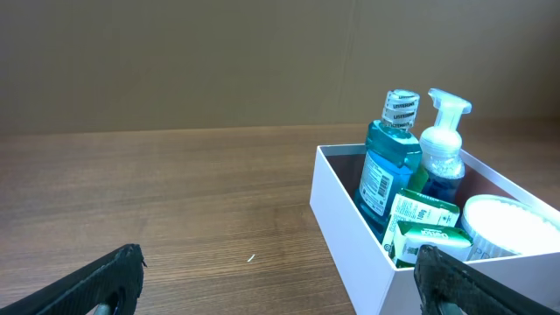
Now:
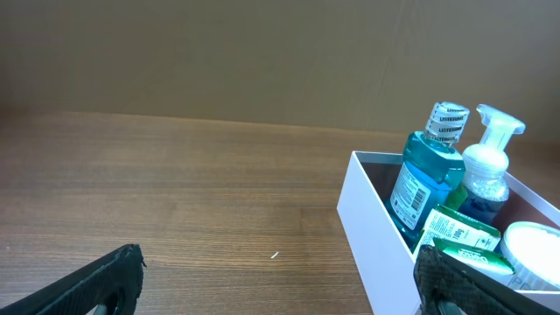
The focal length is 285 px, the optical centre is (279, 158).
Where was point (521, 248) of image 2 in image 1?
[479, 220]
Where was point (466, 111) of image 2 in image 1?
[416, 96]
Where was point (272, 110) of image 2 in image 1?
[239, 113]
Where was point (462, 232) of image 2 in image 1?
[425, 212]
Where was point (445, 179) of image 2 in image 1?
[406, 164]
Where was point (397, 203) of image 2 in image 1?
[365, 192]
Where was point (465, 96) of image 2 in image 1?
[420, 82]
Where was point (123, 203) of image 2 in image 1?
[90, 225]
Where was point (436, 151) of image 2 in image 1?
[393, 138]
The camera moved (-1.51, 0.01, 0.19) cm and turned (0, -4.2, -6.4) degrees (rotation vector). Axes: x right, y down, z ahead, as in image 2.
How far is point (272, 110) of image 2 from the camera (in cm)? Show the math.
Match in image 1: (239, 113)
Lens distortion: small
Corrected for the turn = (239, 113) rotated by (0, 4.2, 6.4) degrees = (265, 110)
Shift in x = 265 - 272 = -7 px, too small to triangulate
Depth ~ 61.0 cm
